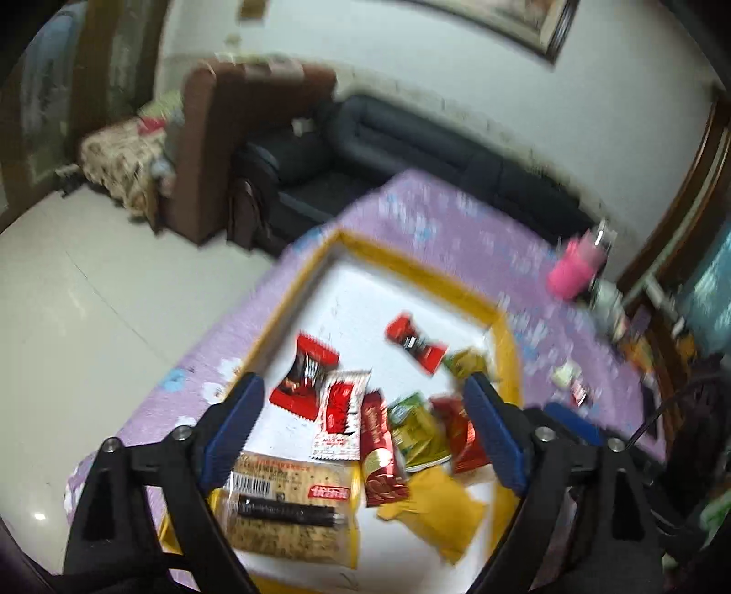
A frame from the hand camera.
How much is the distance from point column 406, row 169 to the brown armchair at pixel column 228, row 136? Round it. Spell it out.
Eighty-six centimetres
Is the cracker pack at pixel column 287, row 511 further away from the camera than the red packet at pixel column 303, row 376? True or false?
False
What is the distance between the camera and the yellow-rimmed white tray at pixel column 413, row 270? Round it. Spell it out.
Thirty-one centimetres
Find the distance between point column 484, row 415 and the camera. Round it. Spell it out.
Nine centimetres
